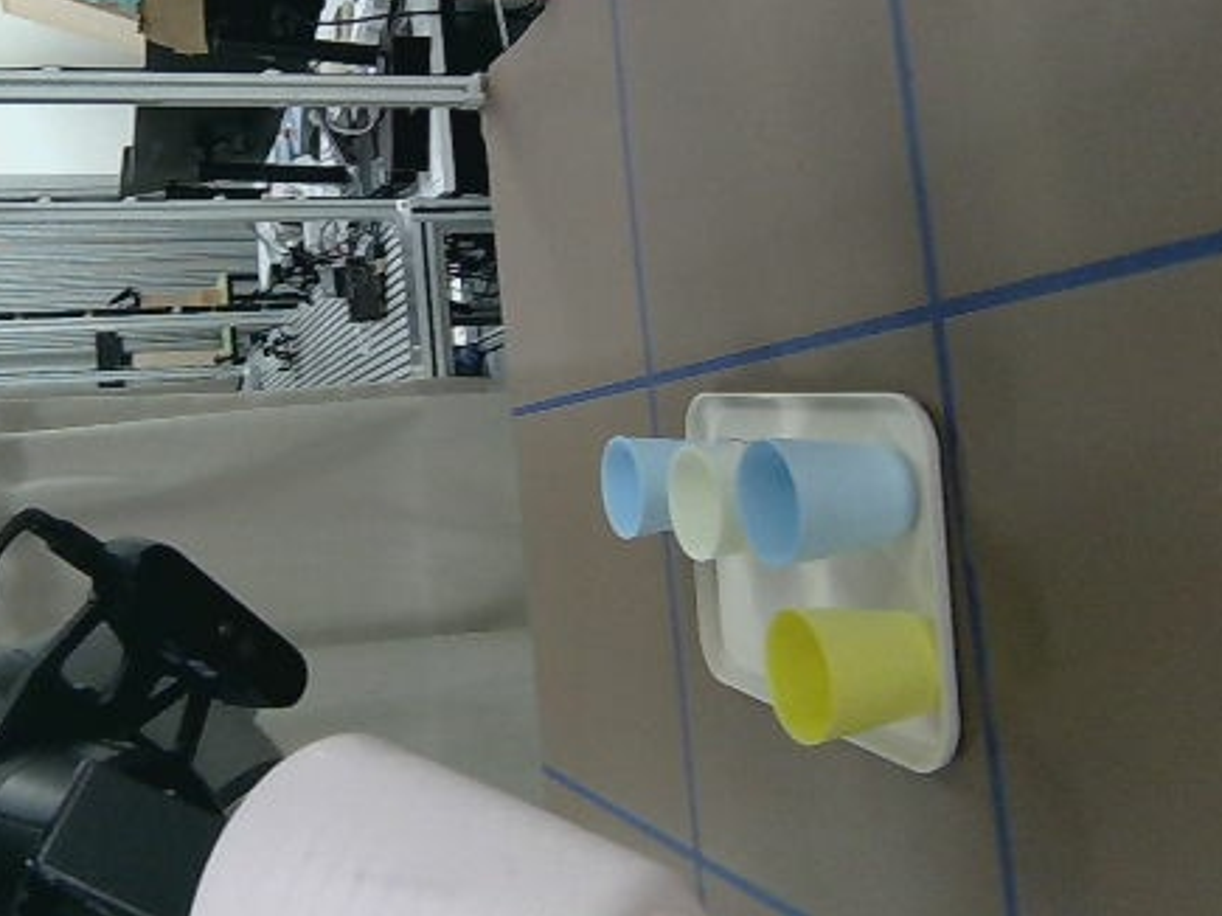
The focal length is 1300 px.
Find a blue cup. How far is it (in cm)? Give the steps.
Pixel: (816, 501)
Edges: (743, 509), (914, 474)
Size in the image = √((914 - 743)² + (509 - 474)²) = 175 px
Physical size ≈ 10.0 cm
Distance from the camera = focal length × physical size / size in the image = 1300 × 10.0 / 175 = 74.3 cm
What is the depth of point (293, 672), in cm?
45.7
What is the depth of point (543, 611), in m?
1.419
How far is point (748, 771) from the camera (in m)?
0.978
